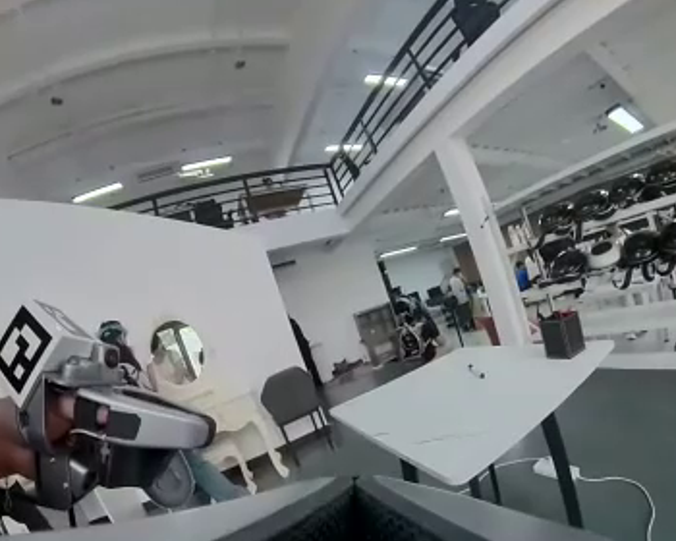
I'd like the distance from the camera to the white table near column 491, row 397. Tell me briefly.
The depth of the white table near column 491, row 397 is 63 centimeters.

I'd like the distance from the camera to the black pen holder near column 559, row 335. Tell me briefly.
The depth of the black pen holder near column 559, row 335 is 68 centimeters.

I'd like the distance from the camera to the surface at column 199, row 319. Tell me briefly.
The depth of the surface at column 199, row 319 is 249 centimeters.

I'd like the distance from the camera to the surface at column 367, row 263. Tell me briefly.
The depth of the surface at column 367, row 263 is 602 centimeters.

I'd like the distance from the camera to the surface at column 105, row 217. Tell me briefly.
The depth of the surface at column 105, row 217 is 240 centimeters.

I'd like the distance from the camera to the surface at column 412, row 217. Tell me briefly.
The depth of the surface at column 412, row 217 is 548 centimeters.

